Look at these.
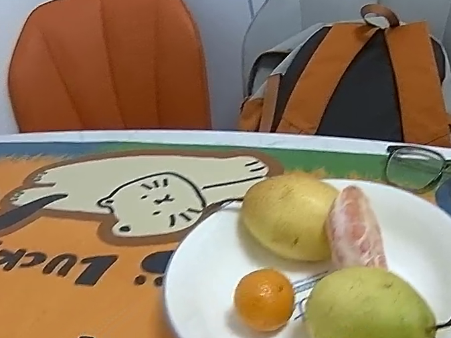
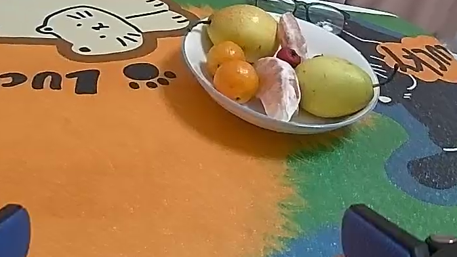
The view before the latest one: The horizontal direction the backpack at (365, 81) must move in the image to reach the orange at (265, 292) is left.
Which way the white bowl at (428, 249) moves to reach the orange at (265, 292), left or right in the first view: left.
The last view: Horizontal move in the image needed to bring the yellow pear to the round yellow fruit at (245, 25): left.
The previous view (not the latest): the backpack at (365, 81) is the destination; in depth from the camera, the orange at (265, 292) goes farther
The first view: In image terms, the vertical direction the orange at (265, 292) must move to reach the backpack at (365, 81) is up.
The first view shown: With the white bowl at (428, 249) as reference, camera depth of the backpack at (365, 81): farther.
